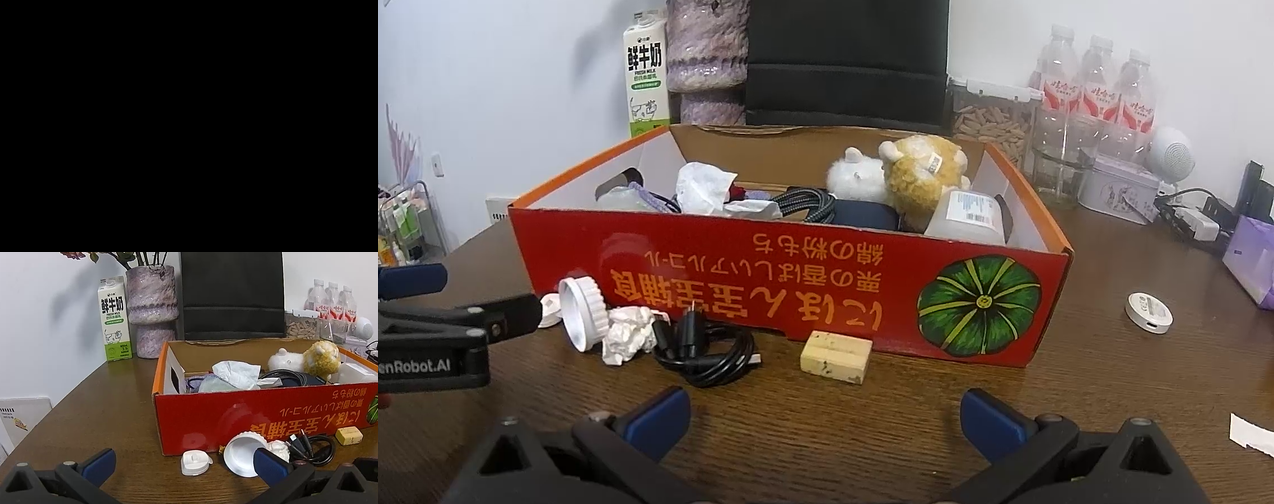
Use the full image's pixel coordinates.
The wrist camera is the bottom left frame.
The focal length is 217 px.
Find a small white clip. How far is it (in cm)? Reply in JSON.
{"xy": [194, 463], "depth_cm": 19.9}
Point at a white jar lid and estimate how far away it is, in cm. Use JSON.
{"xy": [240, 454], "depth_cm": 18.5}
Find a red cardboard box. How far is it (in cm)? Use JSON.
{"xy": [274, 414], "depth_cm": 19.8}
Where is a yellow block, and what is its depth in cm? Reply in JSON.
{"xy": [348, 435], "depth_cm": 20.0}
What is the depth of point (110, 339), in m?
0.558
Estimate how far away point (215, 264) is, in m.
0.455
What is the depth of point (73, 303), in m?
0.614
